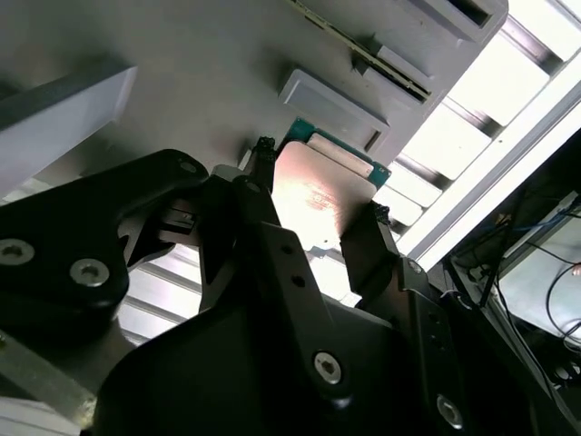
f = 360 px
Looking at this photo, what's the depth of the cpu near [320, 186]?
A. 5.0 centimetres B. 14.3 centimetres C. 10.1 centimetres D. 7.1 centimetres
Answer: B
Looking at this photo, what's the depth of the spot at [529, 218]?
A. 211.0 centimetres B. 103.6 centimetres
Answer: B
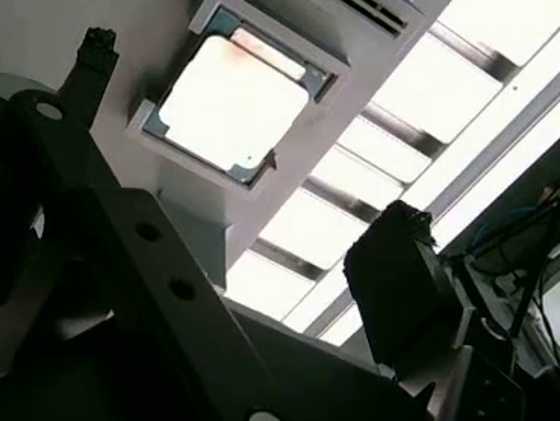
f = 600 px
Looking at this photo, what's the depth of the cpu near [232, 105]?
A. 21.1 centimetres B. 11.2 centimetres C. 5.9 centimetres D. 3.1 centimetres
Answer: A
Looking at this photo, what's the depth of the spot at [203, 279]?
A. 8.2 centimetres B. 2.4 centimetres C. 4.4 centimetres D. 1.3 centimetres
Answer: A
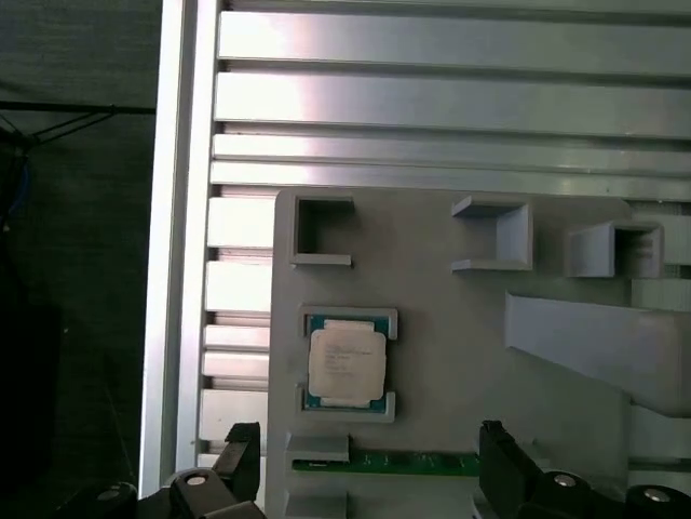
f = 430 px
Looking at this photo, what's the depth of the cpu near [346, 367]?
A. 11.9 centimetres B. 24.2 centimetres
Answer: B
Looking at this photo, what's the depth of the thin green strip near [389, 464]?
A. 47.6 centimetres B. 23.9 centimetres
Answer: B
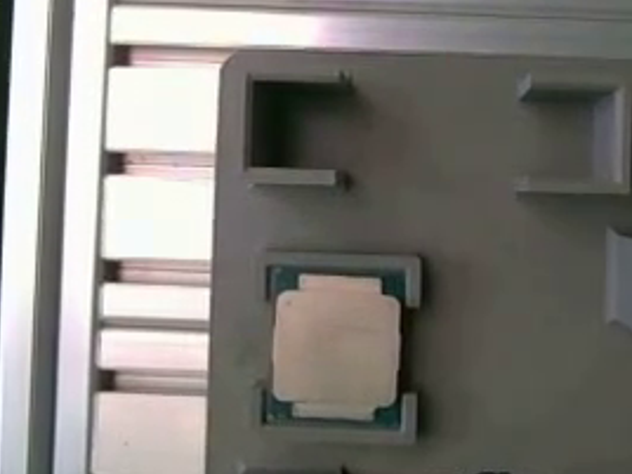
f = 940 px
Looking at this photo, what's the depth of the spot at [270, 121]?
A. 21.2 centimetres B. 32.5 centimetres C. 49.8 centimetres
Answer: B
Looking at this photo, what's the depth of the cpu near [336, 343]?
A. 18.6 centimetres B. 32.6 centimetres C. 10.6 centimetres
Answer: B
